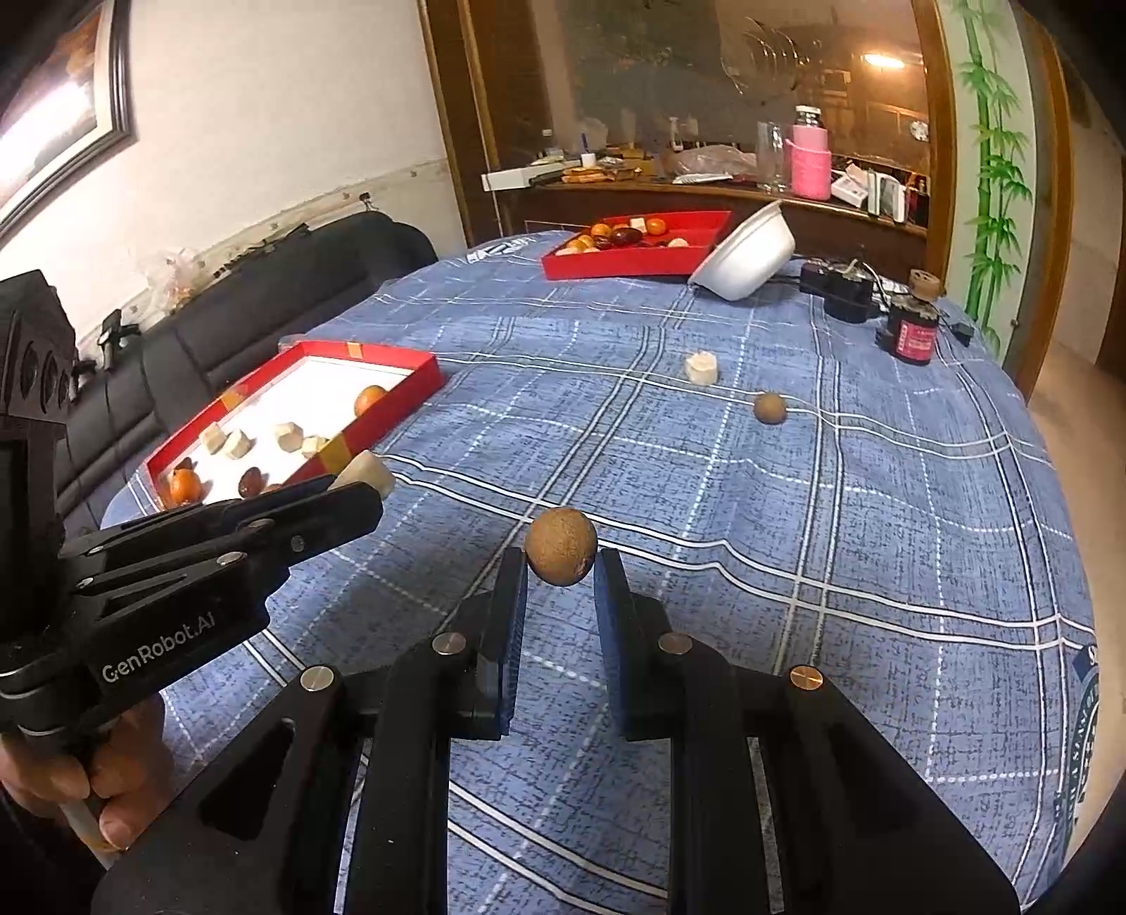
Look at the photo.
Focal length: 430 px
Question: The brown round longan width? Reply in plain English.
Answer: The brown round longan: about 2.1cm.

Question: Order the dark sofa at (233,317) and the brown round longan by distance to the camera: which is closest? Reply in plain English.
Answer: The brown round longan is the nearer one.

